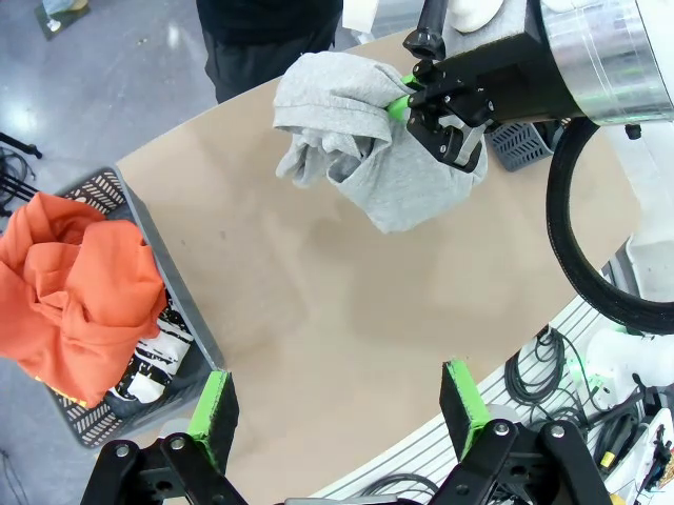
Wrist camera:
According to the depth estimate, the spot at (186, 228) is 52.3 centimeters from the camera.
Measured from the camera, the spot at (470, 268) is 58.8 centimeters away.
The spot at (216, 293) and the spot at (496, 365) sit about 45.9 centimeters from each other.
